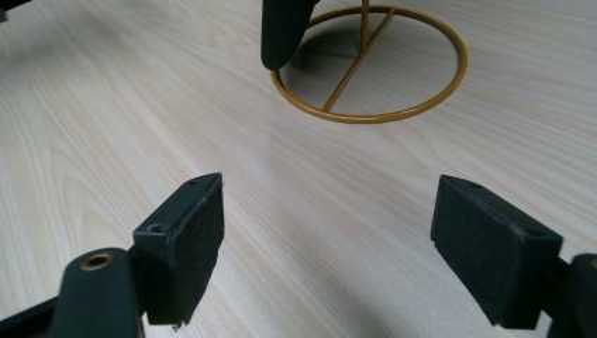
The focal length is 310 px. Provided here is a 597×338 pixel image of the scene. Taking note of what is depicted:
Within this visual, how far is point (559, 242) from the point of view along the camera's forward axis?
0.063m

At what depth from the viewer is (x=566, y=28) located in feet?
0.813

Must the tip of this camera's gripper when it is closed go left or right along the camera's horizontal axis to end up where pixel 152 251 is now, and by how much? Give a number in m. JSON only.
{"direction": "left", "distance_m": 0.039}

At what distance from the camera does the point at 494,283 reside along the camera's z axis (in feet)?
0.236

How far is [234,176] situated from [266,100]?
0.075 m

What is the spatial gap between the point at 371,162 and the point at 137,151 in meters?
0.173

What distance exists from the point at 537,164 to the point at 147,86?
30.7 centimetres

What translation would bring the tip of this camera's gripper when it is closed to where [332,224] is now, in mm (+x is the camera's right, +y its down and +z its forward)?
(11, 25, 63)

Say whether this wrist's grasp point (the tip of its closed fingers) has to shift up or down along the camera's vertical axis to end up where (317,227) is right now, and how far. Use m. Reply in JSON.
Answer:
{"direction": "down", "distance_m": 0.027}

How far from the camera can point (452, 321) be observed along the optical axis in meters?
0.138

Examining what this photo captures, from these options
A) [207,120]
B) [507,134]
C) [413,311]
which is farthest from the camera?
[207,120]

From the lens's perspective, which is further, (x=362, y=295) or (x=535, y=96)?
(x=535, y=96)

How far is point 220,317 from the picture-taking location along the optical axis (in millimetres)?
153

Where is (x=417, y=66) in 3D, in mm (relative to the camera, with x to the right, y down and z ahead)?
(96, -82, 245)

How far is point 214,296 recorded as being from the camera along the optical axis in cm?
16.0

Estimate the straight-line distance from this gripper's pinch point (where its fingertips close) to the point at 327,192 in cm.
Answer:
7.7

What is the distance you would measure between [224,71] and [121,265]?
0.245 m

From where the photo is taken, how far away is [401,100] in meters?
0.225

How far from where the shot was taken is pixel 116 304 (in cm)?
5.1

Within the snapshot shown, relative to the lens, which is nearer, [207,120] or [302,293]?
[302,293]

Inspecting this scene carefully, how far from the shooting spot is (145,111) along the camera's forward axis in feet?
0.851

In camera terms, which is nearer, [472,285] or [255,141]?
[472,285]

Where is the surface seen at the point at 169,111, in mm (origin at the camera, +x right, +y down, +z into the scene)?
(-107, -47, 255)

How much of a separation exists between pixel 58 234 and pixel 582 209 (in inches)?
12.12

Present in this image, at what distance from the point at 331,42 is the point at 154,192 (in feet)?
0.649

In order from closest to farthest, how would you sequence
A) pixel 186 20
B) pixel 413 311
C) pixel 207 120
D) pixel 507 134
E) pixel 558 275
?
pixel 558 275, pixel 413 311, pixel 507 134, pixel 207 120, pixel 186 20

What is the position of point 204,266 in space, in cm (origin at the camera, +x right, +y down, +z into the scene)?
(-2.5, 2.6, 8.1)
